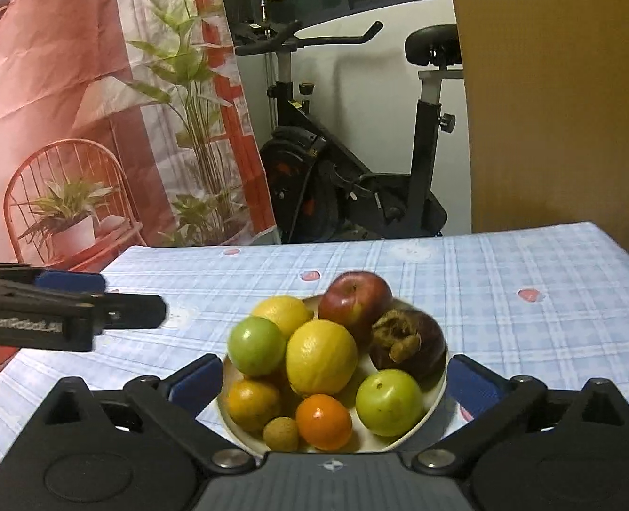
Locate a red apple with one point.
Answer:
[357,300]

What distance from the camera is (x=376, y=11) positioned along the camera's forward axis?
1039 millimetres

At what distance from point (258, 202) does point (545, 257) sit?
1.074m

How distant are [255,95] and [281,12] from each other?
19.40 inches

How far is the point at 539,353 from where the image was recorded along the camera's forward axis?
25.1 centimetres

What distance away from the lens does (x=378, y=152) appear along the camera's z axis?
4.458ft

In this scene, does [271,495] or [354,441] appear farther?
[354,441]

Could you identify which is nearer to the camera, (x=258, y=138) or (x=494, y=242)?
(x=494, y=242)

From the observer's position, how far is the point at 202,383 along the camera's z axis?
10.9 cm

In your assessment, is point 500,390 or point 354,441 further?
point 354,441

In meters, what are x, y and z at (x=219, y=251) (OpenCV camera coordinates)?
(-0.158, -0.007, 0.573)

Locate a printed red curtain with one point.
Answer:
[77, 102]

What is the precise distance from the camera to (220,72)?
1.061 m

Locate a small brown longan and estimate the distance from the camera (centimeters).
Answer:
[280, 432], 21.9 centimeters

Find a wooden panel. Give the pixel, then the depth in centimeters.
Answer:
(552, 92), 37.5 centimeters

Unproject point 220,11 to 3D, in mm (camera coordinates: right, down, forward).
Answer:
(-337, -855, 984)

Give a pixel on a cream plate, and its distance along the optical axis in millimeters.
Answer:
(423, 415), 215 millimeters

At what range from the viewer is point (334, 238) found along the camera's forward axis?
1.392m

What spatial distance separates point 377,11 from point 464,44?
32.53 inches

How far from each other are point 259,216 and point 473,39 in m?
1.023

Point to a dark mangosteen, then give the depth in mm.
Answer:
(409, 345), 234 mm

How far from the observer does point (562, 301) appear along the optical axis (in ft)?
0.971

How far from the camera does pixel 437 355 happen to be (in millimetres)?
235
